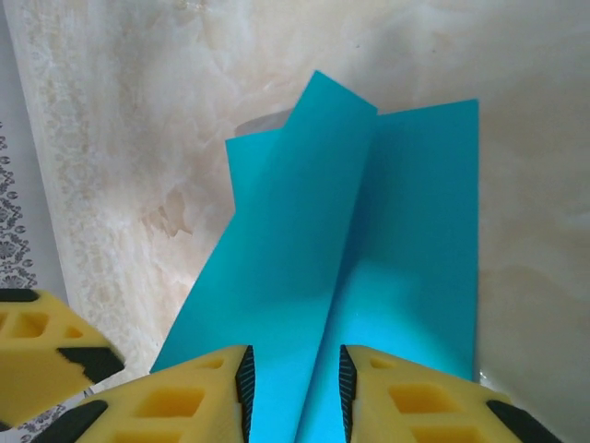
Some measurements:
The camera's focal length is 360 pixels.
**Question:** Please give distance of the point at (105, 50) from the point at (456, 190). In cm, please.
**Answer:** 27 cm

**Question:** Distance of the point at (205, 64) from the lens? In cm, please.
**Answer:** 16 cm

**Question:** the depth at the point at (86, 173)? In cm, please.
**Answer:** 36 cm

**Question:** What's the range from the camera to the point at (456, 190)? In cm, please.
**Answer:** 9 cm

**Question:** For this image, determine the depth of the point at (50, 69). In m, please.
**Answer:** 0.40 m

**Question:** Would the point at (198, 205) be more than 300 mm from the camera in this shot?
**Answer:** no

